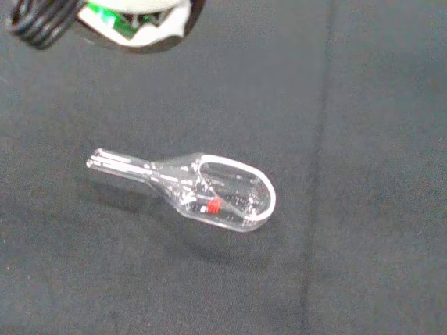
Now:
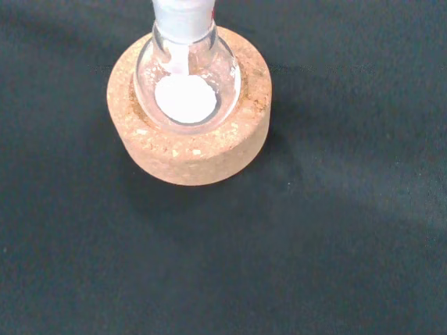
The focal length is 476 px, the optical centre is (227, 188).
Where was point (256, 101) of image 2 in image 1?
out of view
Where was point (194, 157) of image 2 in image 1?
out of view
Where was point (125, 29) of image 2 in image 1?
out of view
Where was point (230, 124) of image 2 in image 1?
out of view
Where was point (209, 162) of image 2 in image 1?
out of view
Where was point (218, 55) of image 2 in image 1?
out of view
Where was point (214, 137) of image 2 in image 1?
out of view
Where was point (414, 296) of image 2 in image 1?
out of view
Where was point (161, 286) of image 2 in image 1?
out of view
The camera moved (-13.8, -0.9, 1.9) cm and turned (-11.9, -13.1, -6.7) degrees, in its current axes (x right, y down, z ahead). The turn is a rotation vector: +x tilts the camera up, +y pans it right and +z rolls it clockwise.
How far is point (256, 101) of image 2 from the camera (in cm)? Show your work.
Same point in image 1: out of view, so can't triangulate
Estimated depth ≈ 22.3 cm
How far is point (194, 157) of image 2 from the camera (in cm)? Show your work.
Same point in image 1: out of view, so can't triangulate
Estimated depth ≈ 21.2 cm
